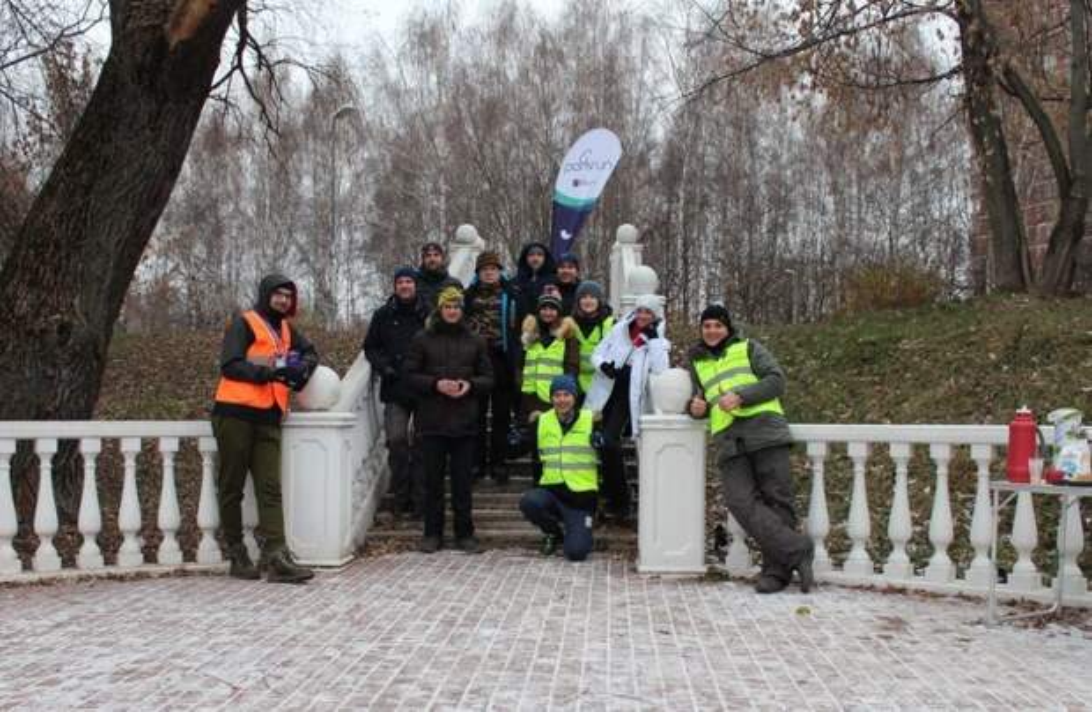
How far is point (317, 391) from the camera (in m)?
6.95
